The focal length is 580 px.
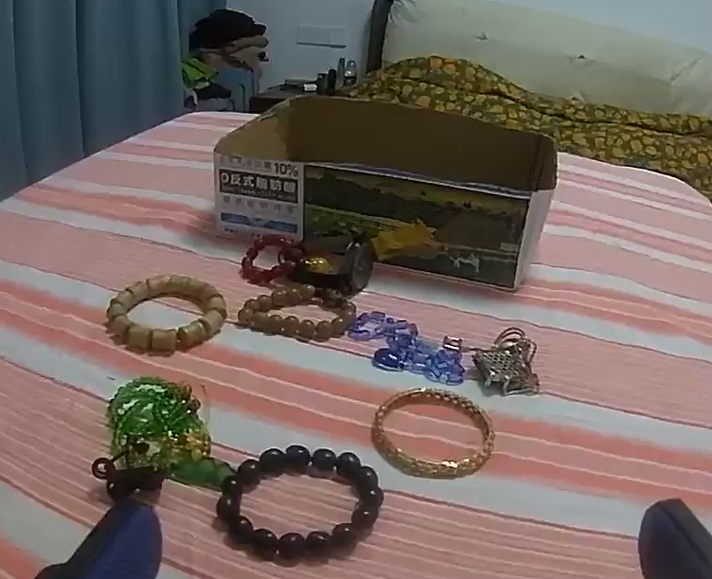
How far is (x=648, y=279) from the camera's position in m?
0.51

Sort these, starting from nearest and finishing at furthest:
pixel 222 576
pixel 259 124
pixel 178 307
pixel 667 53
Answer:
pixel 222 576
pixel 178 307
pixel 259 124
pixel 667 53

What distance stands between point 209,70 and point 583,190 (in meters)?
2.09

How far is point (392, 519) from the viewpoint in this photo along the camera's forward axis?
0.26 metres

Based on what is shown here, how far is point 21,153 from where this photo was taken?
155.0 cm

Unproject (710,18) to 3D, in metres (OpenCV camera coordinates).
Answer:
(1.567, -1.266, 2.069)

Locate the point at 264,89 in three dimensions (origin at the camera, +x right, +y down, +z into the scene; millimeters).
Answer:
(-463, -998, 2770)

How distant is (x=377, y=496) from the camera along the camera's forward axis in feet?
0.87

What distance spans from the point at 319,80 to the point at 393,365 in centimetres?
260.8

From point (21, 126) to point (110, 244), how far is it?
1409 millimetres

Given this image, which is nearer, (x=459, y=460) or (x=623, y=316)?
(x=459, y=460)

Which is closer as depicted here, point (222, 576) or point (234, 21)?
point (222, 576)

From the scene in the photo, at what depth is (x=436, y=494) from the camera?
0.28 metres

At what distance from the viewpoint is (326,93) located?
106.21 inches

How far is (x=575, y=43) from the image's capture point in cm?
220.1

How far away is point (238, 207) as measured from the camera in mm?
510

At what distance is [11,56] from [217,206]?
1.40 meters

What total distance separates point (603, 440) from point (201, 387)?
24.4cm

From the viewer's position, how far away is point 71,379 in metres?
0.34

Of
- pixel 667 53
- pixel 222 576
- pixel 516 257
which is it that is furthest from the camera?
pixel 667 53

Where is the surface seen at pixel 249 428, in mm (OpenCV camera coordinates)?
(-60, 76, 313)

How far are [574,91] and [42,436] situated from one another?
7.960ft
